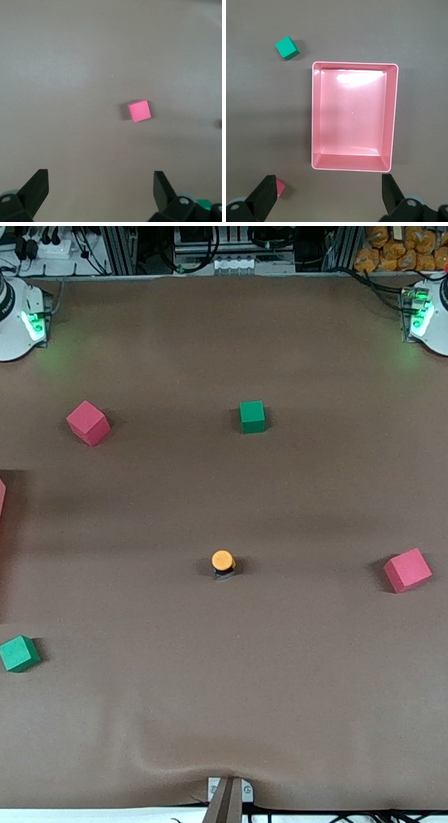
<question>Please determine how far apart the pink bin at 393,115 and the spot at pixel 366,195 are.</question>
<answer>13.2 inches.</answer>
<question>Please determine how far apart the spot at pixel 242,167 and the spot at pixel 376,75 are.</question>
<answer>23.2 inches.</answer>
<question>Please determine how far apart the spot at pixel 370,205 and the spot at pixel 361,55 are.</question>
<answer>21.5 inches.</answer>
